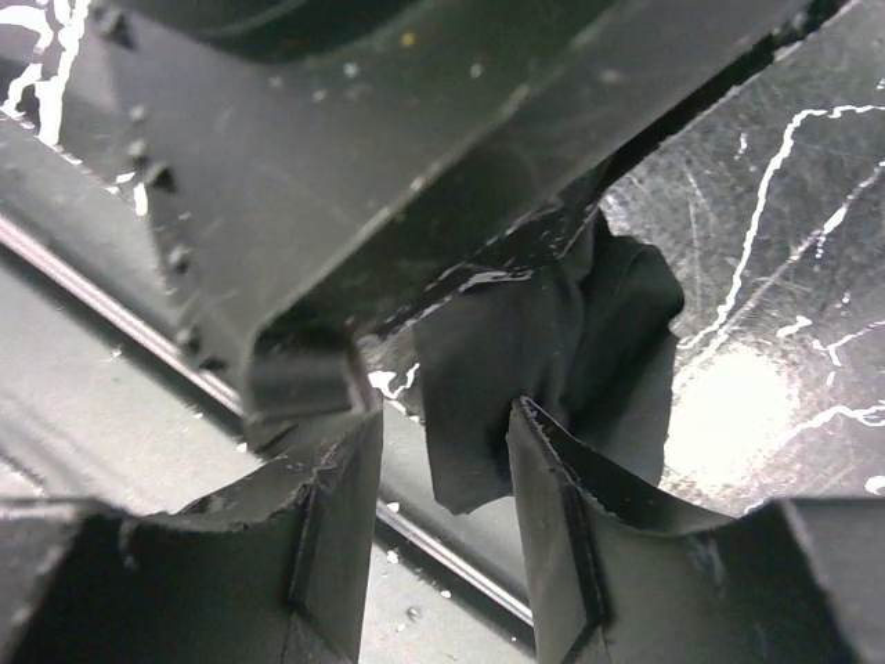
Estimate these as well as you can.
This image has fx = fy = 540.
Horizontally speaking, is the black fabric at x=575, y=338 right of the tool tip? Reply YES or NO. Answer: YES
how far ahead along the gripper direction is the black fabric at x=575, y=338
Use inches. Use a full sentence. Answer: The along-axis distance from the fingertips to the black fabric at x=575, y=338 works out to 0.4 inches.
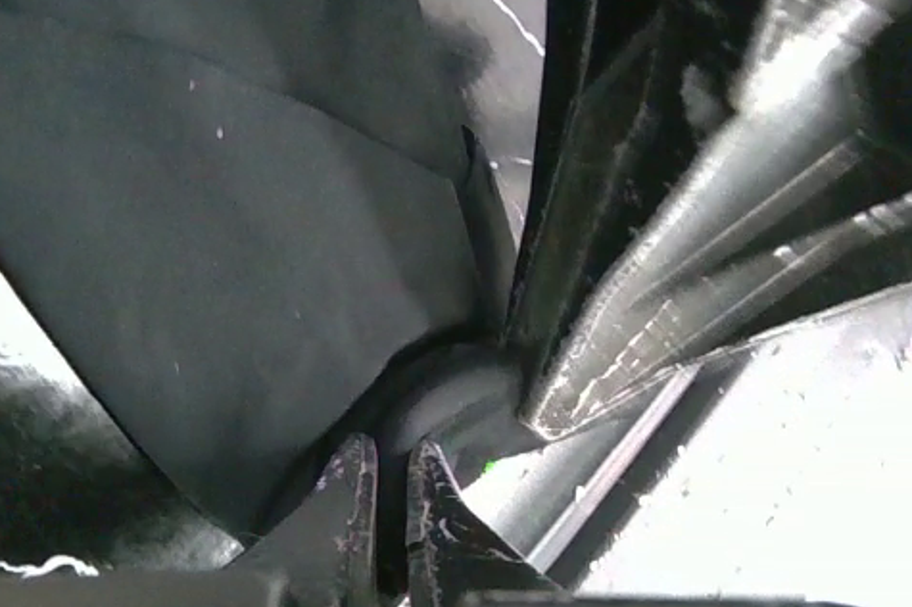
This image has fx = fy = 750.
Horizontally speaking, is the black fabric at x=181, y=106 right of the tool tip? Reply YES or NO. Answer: NO
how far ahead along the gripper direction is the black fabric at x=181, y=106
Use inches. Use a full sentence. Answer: The along-axis distance from the fingertips to the black fabric at x=181, y=106 works out to 1.2 inches.
